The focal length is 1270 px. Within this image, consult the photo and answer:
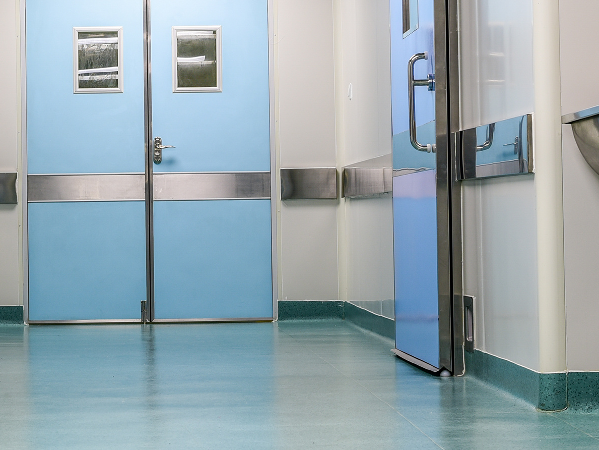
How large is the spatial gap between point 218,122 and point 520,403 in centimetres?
457

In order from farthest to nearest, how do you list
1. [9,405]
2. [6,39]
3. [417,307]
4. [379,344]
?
[6,39] → [379,344] → [417,307] → [9,405]

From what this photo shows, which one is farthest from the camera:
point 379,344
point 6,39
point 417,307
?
point 6,39

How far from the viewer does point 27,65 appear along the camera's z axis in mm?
8697

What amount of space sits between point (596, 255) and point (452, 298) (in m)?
1.16

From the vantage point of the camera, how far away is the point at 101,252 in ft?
28.8

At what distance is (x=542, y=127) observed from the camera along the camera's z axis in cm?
448

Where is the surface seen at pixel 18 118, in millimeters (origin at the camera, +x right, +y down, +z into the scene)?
(-1949, -735, 8679)

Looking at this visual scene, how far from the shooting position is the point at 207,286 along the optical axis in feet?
29.2

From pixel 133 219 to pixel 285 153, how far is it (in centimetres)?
116

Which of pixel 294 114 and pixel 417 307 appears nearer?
pixel 417 307

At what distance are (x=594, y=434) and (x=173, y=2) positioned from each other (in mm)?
5558

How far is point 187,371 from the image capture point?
5.84 m

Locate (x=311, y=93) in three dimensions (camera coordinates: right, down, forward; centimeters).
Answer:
(8, -93, 901)

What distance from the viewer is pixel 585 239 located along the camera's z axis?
4.52 m

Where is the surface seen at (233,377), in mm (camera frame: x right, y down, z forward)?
(-291, 659, 5598)

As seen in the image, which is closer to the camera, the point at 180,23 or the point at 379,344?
the point at 379,344

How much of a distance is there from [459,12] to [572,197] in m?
1.32

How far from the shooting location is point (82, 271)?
345 inches

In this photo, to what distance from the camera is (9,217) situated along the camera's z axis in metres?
8.69

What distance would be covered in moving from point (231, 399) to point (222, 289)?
4.04 m

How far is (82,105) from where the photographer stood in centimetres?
877

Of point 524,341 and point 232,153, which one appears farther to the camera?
point 232,153
